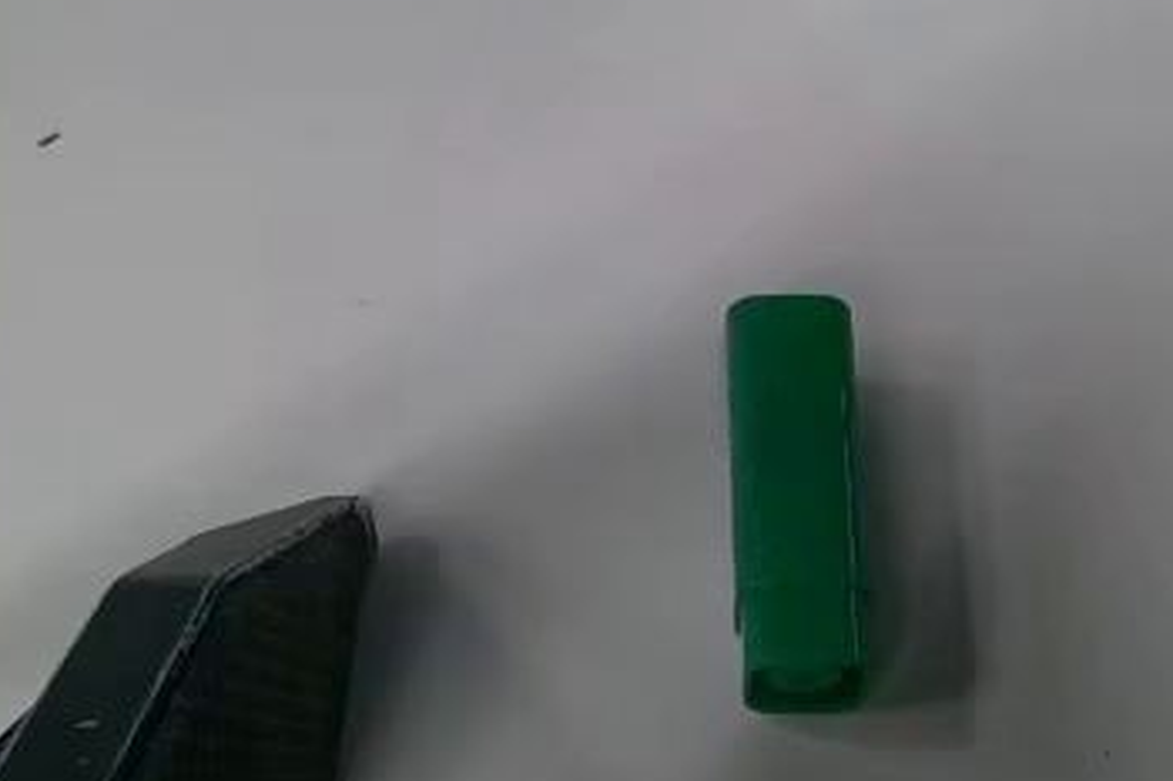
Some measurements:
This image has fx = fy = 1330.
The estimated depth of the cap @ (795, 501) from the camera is 9.7cm.
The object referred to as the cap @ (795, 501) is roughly 3.3cm long.
